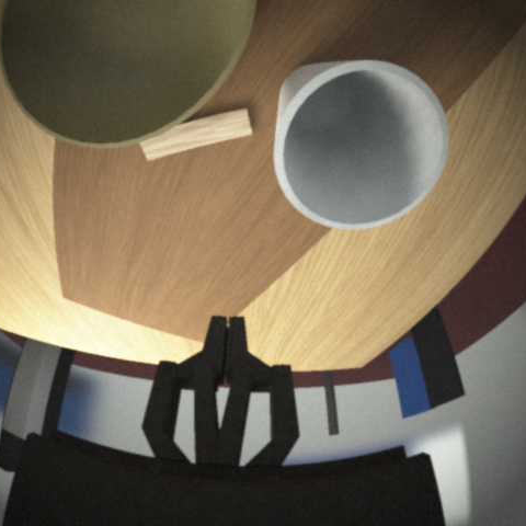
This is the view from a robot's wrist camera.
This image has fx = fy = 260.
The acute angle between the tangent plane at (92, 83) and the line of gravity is 56°.
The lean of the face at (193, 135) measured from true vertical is 90°.
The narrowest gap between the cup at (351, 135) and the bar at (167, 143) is 0.020 m.
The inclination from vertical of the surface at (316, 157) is 7°.
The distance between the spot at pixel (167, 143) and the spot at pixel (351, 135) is 0.115 m.
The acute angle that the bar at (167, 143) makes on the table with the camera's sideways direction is 10°.
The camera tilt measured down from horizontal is 41°.
